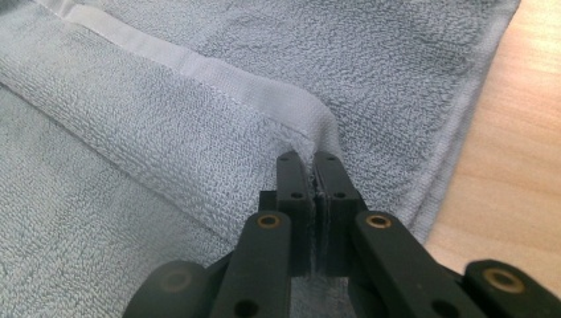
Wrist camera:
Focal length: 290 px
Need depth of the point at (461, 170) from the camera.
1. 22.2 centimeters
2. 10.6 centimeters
2.
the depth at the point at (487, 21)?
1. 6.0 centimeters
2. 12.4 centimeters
2.
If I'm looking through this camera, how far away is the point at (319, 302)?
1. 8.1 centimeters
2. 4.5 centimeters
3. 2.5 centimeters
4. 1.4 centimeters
1.
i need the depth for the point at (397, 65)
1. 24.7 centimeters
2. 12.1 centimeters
2.
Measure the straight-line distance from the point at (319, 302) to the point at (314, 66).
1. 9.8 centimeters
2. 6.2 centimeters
1.
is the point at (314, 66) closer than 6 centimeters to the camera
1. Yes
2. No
2.
